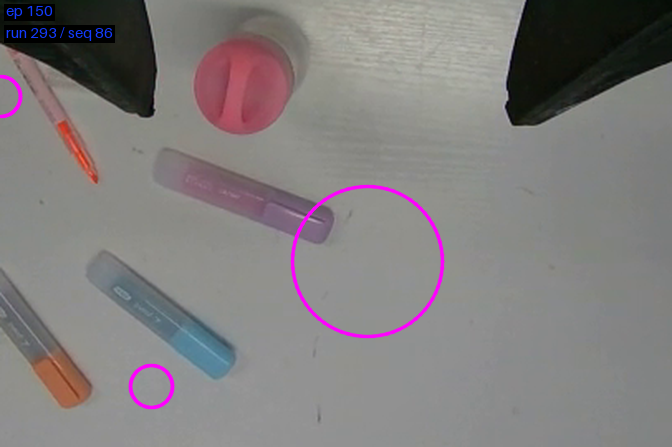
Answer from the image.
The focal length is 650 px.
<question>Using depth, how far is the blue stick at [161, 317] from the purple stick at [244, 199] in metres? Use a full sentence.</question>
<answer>Measured point to point, the blue stick at [161, 317] and the purple stick at [244, 199] are 0.103 m apart.</answer>
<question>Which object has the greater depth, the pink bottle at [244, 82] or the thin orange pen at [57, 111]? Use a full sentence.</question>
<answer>Between the pink bottle at [244, 82] and the thin orange pen at [57, 111], the more distant from the lens is the thin orange pen.</answer>
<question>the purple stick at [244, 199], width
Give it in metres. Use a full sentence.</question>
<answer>A grasp on the purple stick at [244, 199] requires a jaw opening of about 0.025 m.</answer>
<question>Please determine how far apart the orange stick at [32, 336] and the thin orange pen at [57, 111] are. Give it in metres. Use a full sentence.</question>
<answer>The estimated distance from the thin orange pen at [57, 111] to the orange stick at [32, 336] is 0.162 m.</answer>
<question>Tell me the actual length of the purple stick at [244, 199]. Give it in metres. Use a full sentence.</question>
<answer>The estimated length of the purple stick at [244, 199] is 0.121 m.</answer>
